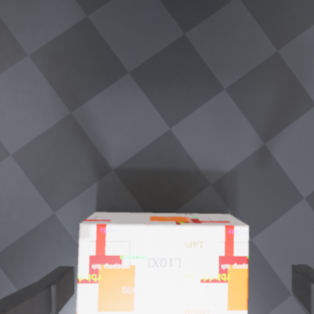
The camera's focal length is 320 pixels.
foreground pick, point (24, 241) vs the box at (162, 263): box at (162, 263)
depth reading for point (154, 39) (cm): 22.1
the box at (162, 263) ↔ point (225, 306) distance (cm): 4.1
point (225, 306) observed depth (cm): 16.9
point (210, 6) camera depth (cm): 22.2
depth reading for point (280, 248) (cm): 21.6
